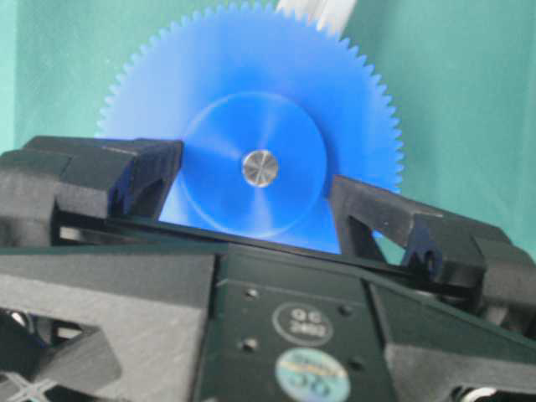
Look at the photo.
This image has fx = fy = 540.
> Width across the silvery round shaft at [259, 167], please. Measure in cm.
1.2 cm
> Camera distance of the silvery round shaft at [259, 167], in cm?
17.5 cm
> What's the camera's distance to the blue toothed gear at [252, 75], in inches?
6.8 in
